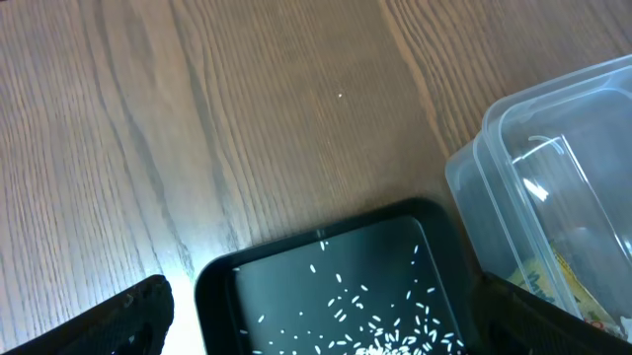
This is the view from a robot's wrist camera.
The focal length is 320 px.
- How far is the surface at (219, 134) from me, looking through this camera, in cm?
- 28 cm
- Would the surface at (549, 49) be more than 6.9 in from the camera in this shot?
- yes
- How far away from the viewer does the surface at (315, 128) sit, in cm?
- 28 cm
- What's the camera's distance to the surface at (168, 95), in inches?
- 11 in
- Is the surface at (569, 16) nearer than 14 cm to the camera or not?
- no
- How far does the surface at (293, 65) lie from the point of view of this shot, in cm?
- 29 cm
